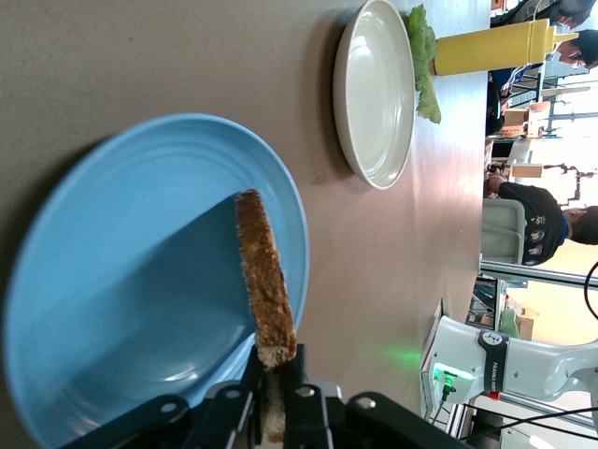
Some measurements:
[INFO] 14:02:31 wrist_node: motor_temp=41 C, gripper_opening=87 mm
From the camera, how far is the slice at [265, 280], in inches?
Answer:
5.8
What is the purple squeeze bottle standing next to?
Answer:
The squeeze bottle is yellow, not purple, and it stands next to a green leaf.
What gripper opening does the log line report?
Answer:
The log line reports a gripper opening of 87 mm.
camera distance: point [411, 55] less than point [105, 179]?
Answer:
No.
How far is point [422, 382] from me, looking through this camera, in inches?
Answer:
30.4
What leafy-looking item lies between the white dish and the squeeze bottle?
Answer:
A piece of lettuce
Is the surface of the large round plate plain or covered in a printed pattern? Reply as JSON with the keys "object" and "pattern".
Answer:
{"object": "plate", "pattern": "plain"}
